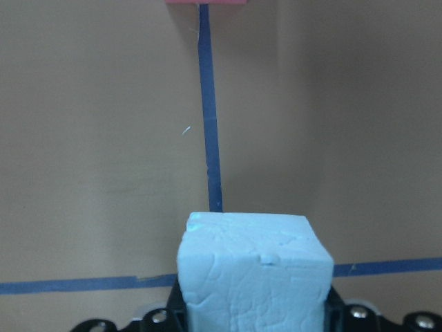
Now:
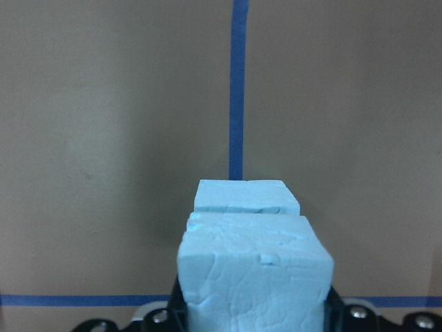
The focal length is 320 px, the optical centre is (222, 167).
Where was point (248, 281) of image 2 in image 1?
moved
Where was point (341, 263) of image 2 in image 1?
out of view
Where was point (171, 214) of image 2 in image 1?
out of view
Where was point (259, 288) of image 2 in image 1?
moved
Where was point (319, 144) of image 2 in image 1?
out of view
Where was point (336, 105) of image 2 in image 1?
out of view
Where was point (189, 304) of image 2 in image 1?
moved
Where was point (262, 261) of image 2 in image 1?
moved
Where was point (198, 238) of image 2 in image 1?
moved
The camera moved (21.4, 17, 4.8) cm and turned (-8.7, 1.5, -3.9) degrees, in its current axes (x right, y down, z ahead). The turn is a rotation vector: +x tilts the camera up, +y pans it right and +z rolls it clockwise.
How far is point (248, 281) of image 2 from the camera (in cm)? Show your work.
Match in image 1: it moved, so can't triangulate
Depth by eye ≈ 12.7 cm
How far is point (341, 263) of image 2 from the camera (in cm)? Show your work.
Match in image 1: out of view, so can't triangulate
Depth by eye ≈ 25.2 cm
